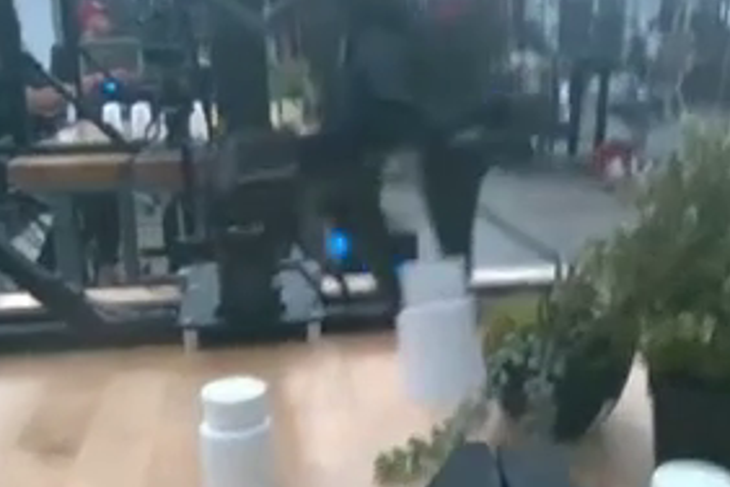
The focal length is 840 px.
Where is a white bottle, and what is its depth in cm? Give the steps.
Location: (239, 454)
Edge pixels: (199, 449), (272, 443)
Size in pixels = √((272 − 199)² + (449 − 443)²) = 73 px
Real size ≈ 4.0 cm
Distance from the camera = focal length × real size / size in pixels = 840 × 4.0 / 73 = 46.0 cm
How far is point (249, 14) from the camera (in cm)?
65.9
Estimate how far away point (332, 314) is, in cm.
76.4
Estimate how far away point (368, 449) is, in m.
0.548
